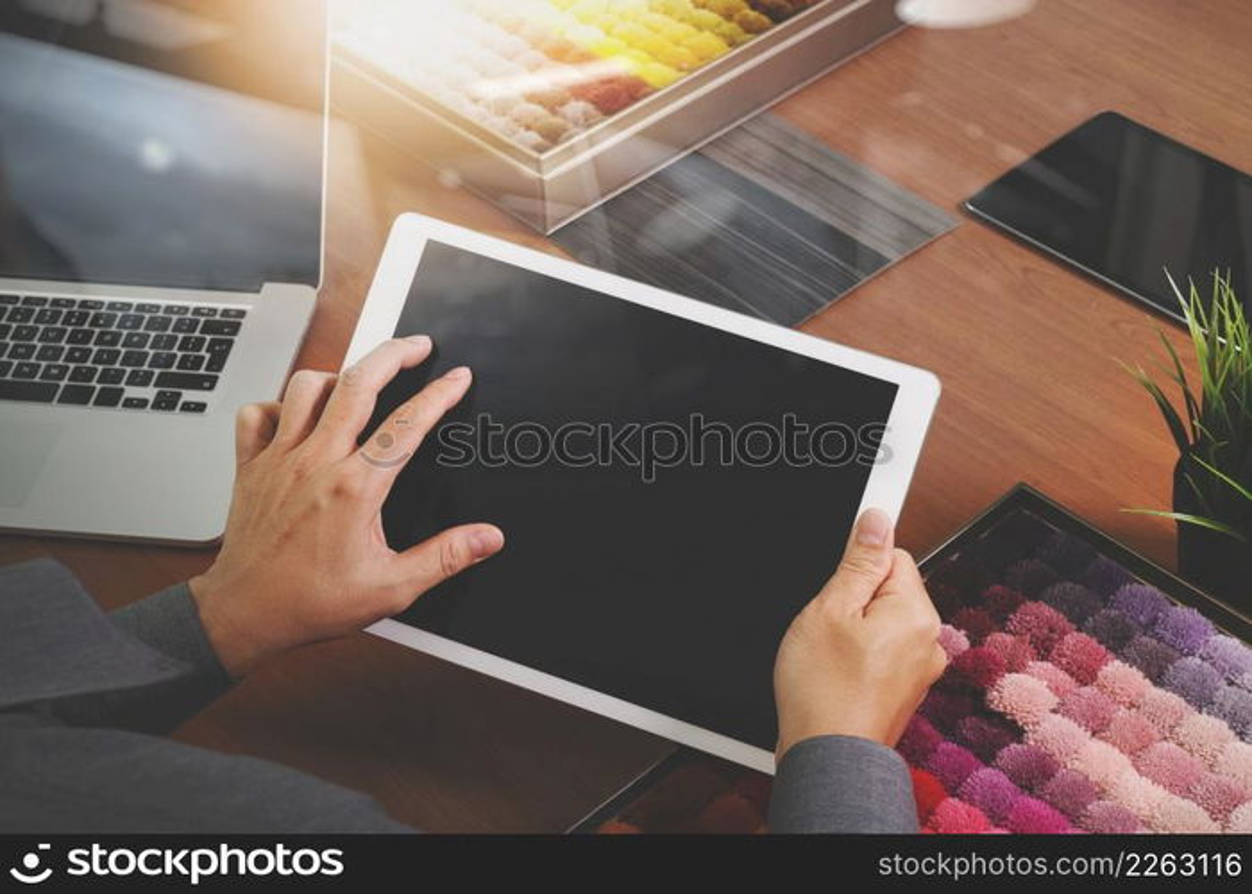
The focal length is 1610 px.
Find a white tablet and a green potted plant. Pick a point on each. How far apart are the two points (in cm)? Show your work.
White tablet: at (630, 478), depth ≈ 89.5 cm
Green potted plant: at (1209, 442), depth ≈ 87.2 cm
Difference in the image plane ≈ 31.4 cm
Depth difference = 89.5 − 87.2 = 2.3 cm
Total distance = √(difference in the image plane² + depth difference²) = √(31.4² + 2.3²) = 31.5 cm
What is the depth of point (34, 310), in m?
1.048
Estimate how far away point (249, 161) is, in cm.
104.6
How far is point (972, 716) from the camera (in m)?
0.872
